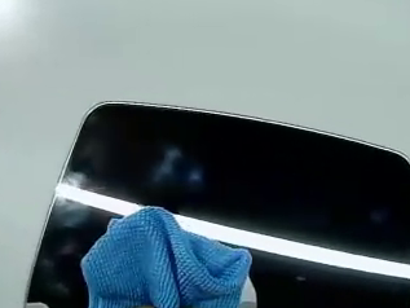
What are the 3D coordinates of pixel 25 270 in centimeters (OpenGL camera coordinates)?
(-11.3, -7.3, -13.3)

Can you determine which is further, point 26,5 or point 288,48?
point 26,5

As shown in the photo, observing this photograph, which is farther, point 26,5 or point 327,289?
point 26,5

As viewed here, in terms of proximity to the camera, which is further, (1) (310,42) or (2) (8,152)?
(1) (310,42)

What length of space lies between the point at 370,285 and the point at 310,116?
0.361ft

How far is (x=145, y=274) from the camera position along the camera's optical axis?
0.096m

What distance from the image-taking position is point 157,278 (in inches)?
3.67

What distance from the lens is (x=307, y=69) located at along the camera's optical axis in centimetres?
19.1

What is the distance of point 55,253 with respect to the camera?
135 millimetres

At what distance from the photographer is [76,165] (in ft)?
0.526

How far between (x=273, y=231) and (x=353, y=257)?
0.168 feet

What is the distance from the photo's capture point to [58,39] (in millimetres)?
227

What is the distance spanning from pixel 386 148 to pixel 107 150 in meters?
0.188

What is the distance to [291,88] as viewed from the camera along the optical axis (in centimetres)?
18.2

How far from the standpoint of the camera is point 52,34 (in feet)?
0.765

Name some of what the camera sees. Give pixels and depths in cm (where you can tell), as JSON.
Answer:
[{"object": "mirror", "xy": [269, 184]}, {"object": "cloth", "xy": [163, 260], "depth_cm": 9.5}]

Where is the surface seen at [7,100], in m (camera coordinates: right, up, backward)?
(-0.176, 0.056, -0.197)

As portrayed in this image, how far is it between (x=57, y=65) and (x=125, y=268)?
196 millimetres
